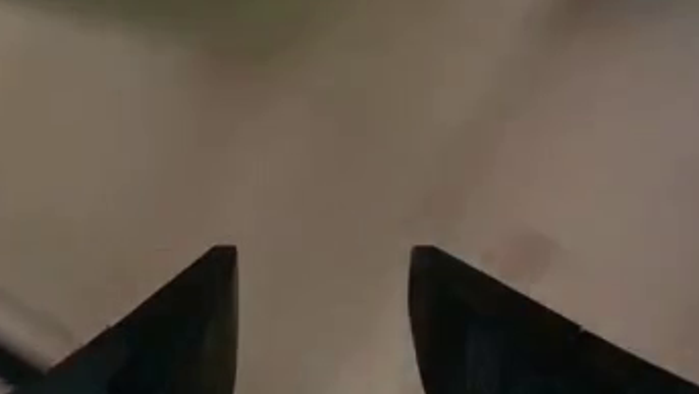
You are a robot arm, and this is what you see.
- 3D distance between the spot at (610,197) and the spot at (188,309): 26.8 cm
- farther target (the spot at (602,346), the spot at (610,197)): the spot at (610,197)
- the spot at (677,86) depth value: 30.8 cm
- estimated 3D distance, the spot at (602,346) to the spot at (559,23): 25.7 cm
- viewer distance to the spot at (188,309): 8.0 cm
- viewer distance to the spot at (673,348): 31.5 cm
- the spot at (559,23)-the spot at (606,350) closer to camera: the spot at (606,350)
